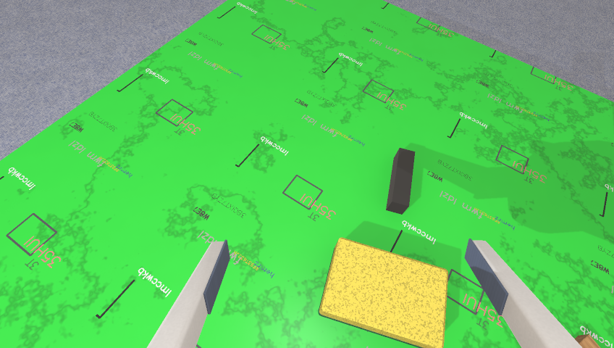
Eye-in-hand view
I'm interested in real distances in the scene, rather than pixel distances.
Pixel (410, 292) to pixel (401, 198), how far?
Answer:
84 mm
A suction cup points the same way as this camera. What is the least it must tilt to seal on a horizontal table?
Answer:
30°
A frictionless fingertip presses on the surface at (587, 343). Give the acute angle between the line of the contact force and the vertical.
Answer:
1°
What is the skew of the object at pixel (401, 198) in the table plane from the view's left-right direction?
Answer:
75°
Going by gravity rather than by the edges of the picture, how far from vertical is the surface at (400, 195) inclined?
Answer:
90°
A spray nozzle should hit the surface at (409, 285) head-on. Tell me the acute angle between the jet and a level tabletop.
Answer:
90°
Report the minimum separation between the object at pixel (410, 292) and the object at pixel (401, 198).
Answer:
49 mm
